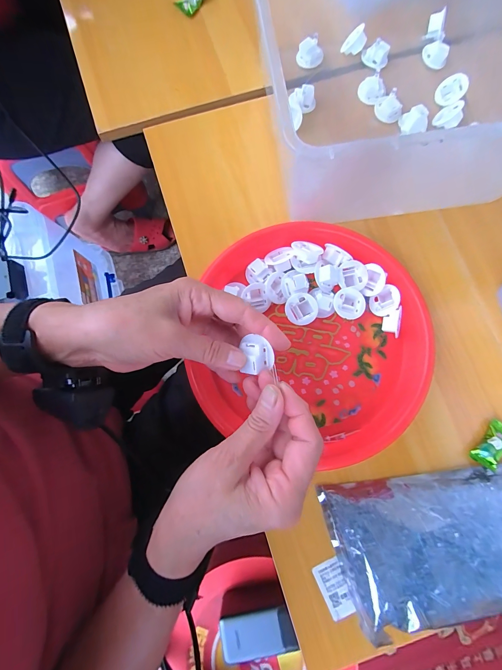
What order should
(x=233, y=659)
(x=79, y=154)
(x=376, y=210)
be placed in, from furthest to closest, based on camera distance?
1. (x=79, y=154)
2. (x=233, y=659)
3. (x=376, y=210)

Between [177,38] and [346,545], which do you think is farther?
[177,38]

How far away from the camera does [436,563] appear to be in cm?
25.9

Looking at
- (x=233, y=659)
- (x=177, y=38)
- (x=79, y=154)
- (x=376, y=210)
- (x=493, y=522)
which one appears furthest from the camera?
(x=79, y=154)

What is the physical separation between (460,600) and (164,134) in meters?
0.580

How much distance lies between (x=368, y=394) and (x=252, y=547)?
0.296 meters

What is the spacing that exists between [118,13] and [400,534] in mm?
798

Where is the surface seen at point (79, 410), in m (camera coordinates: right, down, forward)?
(-0.128, 0.056, 0.226)

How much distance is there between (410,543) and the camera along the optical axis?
0.856ft

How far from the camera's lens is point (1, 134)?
48.1cm

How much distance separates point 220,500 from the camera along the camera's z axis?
0.183 metres

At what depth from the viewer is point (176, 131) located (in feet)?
1.278

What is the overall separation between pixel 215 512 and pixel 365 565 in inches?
6.82

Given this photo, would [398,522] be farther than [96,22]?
No

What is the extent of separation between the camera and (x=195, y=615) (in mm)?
417

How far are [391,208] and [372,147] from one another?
0.455 feet

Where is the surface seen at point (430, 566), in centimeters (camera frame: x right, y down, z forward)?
(15.3, 19.8, 25.8)

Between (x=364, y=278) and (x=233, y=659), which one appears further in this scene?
(x=233, y=659)

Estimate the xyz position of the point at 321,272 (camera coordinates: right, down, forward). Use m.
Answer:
(0.073, -0.065, 0.313)

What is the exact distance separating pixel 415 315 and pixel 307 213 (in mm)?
151

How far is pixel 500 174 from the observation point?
0.936ft

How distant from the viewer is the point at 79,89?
1.728 feet

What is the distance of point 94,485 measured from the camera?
284 millimetres
